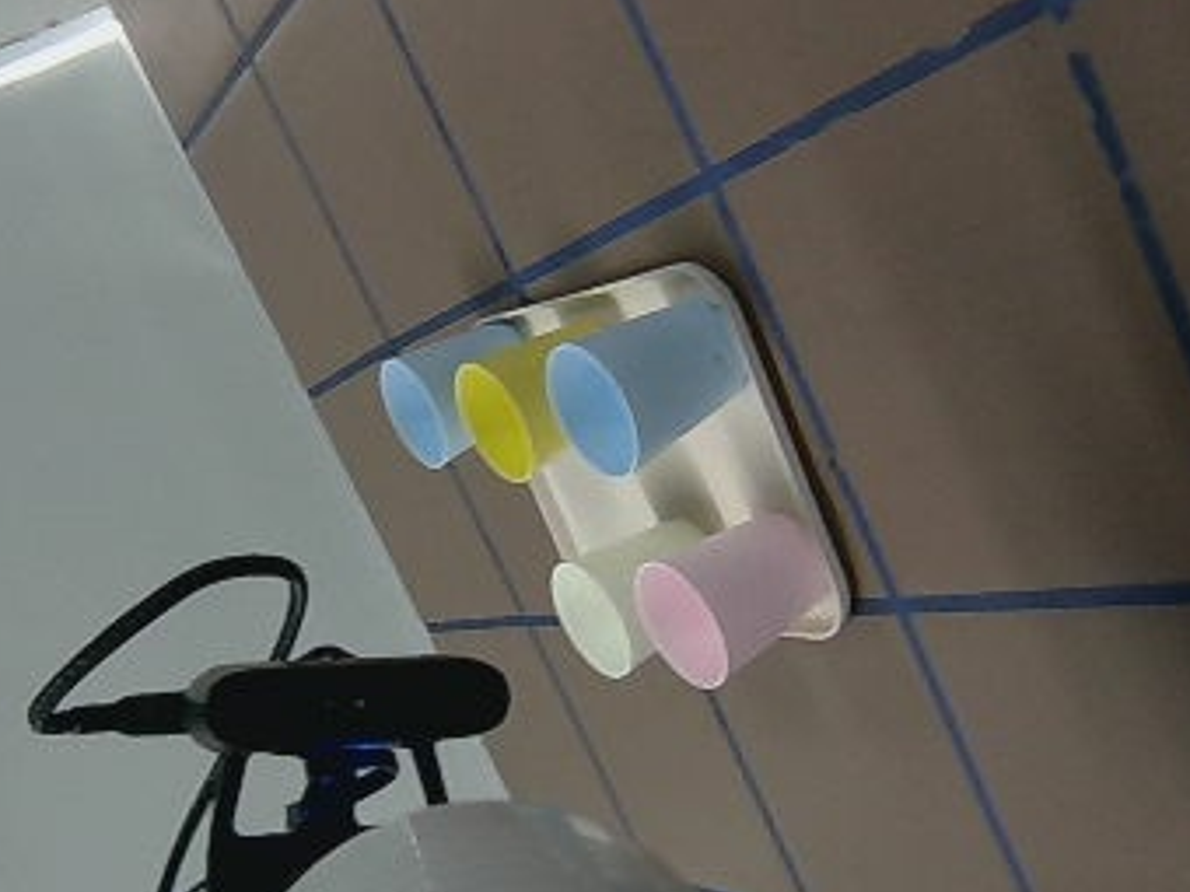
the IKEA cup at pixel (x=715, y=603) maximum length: 99 mm.
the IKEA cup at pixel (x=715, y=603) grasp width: 63 mm.
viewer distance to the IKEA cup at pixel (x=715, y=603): 836 mm.
